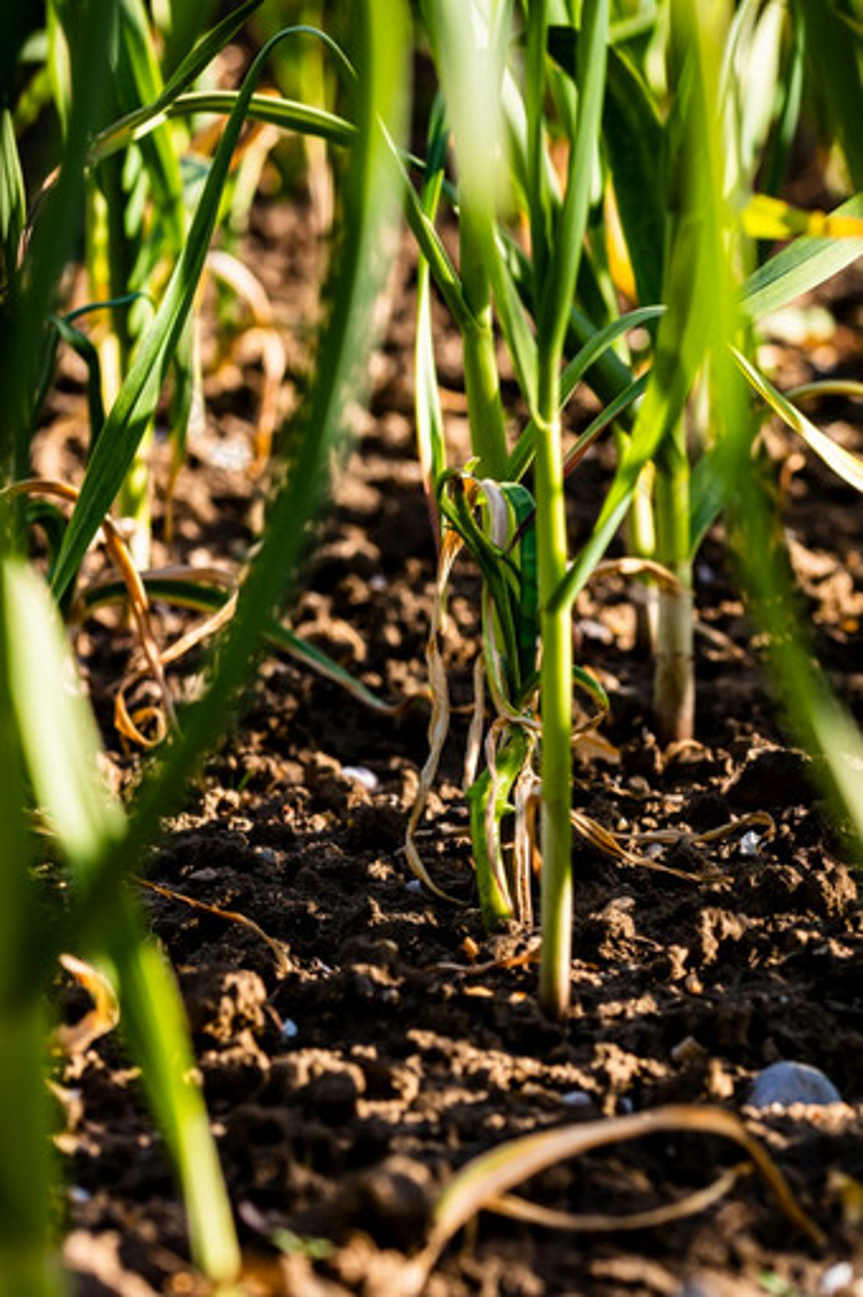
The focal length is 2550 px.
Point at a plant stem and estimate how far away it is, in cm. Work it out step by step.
Position in the image: (552, 704)
Edge pixels: (541, 364), (557, 1013)
Apparent size = sqrt((557 - 541)**2 + (1013 - 364)**2) = 649 px
Physical size ~ 18.1 cm
Depth = focal length * physical size / apparent size = 2550 * 18.1 / 649 = 71.1 cm
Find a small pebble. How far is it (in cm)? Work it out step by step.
Position in the image: (793, 1087)
Edge pixels: (750, 1087), (838, 1092)
Apparent size = sqrt((838 - 750)**2 + (1092 - 1087)**2) = 88 px
Physical size ~ 2.5 cm
Depth = focal length * physical size / apparent size = 2550 * 2.5 / 88 = 72.4 cm
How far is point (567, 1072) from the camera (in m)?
0.728
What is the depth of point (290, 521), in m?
0.598
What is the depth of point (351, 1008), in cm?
75.7
